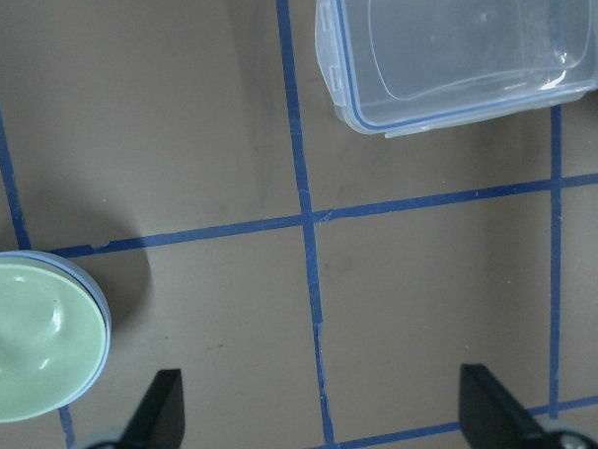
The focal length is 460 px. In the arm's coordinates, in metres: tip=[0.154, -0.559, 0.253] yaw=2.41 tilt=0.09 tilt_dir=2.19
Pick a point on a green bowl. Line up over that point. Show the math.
Green bowl: pixel (36, 325)
Where the gripper would land: (272, 239)
Offset right in the picture ≈ -0.206 m
Offset up in the picture ≈ -0.064 m
Picture right, in the arm's axes = (cos(yaw), sin(yaw)) = (cos(2.41), sin(2.41)) = (-0.744, 0.668)
Picture up, in the arm's axes = (-sin(yaw), cos(yaw)) = (-0.668, -0.744)
Move = offset right × picture right + offset up × picture up = -0.206 × (-0.744, 0.668) + (-0.064) × (-0.668, -0.744) = (0.196, -0.090) m
Target = tip + move = (0.154, -0.559) + (0.196, -0.090) = (0.350, -0.649) m
Distance to move = √(0.196² + (-0.090)²) = 0.216 m
Lined up already (within 0.02 m)? 0.216 ≥ 0.02, so no
